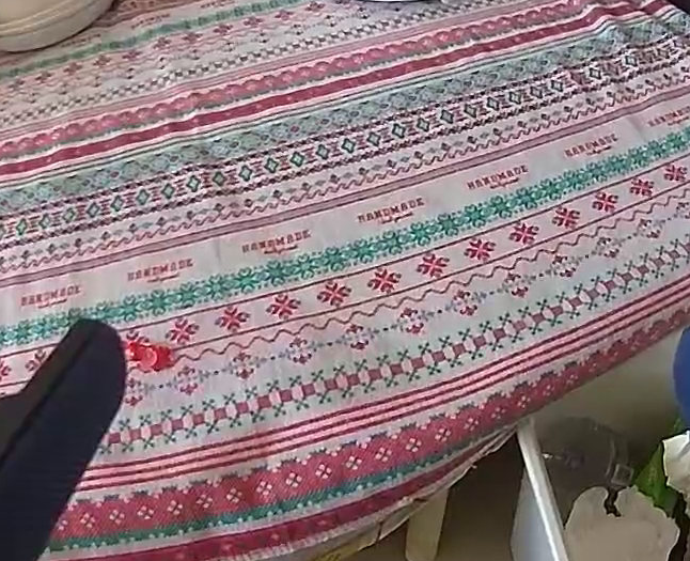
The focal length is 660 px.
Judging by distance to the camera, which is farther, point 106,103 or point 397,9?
point 397,9

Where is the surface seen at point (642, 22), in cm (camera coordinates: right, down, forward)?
(25.4, -21.2, 48.7)

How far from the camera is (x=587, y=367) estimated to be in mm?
323

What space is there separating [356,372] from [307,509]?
2.87 inches

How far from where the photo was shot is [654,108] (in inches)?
16.50

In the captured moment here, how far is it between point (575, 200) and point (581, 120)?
0.08m

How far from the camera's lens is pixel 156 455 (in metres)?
0.30

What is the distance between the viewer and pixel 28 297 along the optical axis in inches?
14.63

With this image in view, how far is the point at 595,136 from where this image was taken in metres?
0.41

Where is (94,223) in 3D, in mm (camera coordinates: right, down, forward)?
(-165, -32, 410)

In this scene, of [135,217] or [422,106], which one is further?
[422,106]

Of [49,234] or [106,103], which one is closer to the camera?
[49,234]

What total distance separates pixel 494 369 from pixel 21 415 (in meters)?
0.26

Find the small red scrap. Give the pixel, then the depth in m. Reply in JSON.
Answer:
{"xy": [144, 352], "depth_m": 0.342}

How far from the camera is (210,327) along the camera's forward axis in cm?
35.1

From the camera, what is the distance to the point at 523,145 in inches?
16.33

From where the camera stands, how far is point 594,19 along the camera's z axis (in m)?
0.49

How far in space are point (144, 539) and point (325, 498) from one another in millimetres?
90
